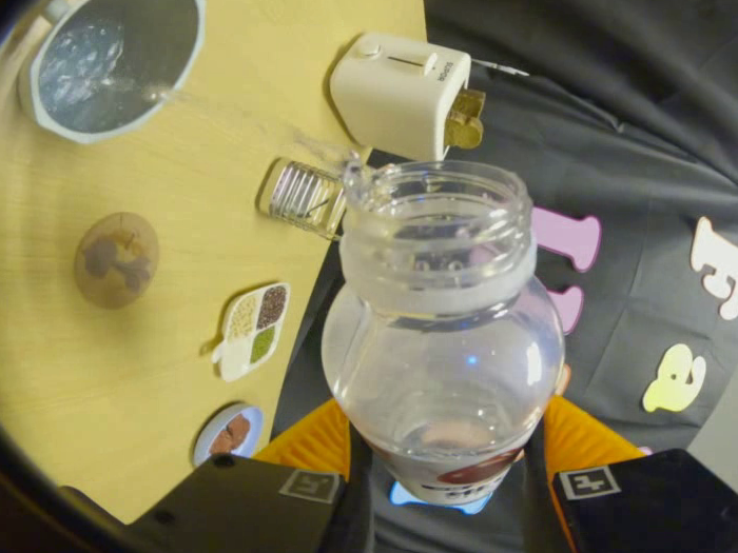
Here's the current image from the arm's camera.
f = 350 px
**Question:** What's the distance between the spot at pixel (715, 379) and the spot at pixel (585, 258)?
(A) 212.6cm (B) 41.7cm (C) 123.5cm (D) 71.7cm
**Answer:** D

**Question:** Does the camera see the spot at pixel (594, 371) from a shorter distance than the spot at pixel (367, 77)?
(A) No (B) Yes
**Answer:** A

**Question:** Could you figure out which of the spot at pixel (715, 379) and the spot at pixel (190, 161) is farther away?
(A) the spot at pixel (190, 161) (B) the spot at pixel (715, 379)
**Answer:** B

